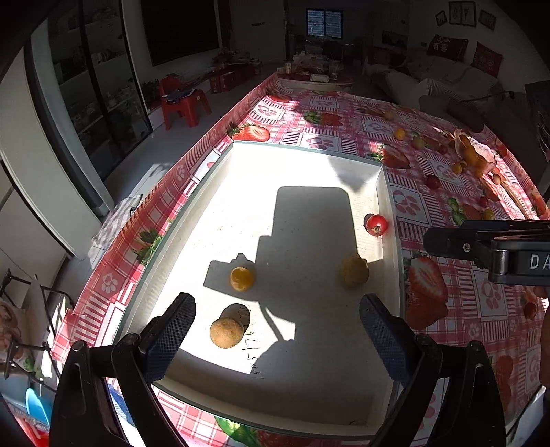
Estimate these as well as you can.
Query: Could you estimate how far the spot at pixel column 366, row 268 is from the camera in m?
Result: 0.167
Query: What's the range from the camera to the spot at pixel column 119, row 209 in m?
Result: 1.072
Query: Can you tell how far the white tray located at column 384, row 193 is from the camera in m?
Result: 0.221
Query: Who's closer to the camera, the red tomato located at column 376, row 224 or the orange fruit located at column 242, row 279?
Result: orange fruit
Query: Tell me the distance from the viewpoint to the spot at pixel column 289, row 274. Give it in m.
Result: 0.185
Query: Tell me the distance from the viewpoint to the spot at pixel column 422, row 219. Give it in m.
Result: 0.224
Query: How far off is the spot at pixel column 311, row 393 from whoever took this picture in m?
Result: 0.123
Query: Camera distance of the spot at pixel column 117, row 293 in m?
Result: 0.151
